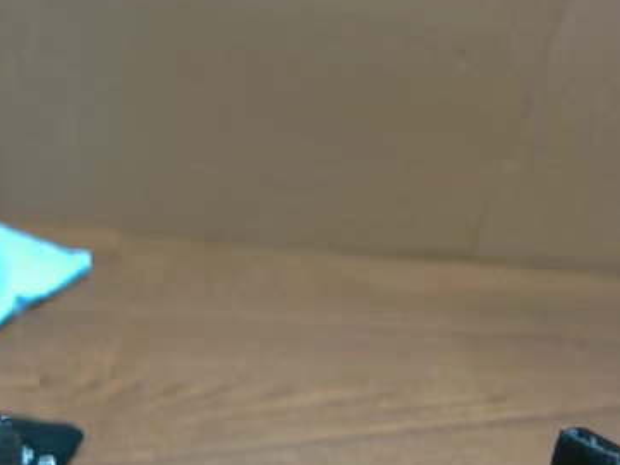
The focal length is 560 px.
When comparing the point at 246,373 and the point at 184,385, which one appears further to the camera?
the point at 246,373

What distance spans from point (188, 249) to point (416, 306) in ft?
0.827

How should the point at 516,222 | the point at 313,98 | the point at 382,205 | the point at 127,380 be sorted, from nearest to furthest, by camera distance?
the point at 127,380, the point at 313,98, the point at 382,205, the point at 516,222

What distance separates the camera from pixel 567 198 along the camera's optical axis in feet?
2.326

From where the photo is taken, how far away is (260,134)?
1.937 ft

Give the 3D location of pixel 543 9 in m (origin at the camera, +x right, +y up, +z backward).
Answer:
(0.238, 0.228, -0.584)

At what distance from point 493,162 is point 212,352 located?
1.328 ft

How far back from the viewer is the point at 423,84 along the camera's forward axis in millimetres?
597

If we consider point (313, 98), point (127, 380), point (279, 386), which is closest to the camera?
point (127, 380)

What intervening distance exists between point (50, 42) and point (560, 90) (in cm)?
53.4

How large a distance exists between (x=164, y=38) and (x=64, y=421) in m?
0.352

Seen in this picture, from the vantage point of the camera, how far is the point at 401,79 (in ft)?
1.936

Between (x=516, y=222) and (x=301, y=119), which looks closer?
(x=301, y=119)

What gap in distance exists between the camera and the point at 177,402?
39.1cm

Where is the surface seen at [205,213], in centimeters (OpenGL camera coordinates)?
(-11.8, 2.1, -62.3)

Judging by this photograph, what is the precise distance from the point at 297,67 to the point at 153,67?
0.463 ft

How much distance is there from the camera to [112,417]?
0.365 metres

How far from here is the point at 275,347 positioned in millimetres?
474

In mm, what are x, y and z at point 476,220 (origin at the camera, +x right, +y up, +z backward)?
(205, 15, -699)

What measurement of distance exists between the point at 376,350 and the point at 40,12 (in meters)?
0.428

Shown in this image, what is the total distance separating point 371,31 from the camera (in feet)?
1.833

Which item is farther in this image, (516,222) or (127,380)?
(516,222)

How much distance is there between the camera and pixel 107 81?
0.536 meters
